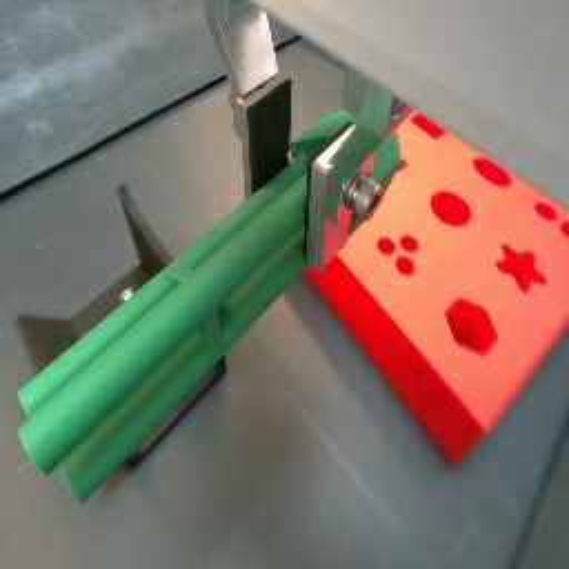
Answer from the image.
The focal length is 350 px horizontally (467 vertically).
The distance between the lens and pixel (x=221, y=321) is 14 cm.
The camera sees pixel (x=41, y=412) at a depth of 10 cm.
Of pixel (x=385, y=532) and pixel (x=314, y=118), the camera is farther from pixel (x=314, y=118).
The depth of pixel (x=476, y=436) is 22 cm.
The z-distance from the camera to pixel (x=76, y=83) is 41 cm.
Looking through the camera, pixel (x=314, y=412) is about 27 cm away.
Pixel (x=76, y=83) and pixel (x=385, y=532) sit about 47 cm from each other.
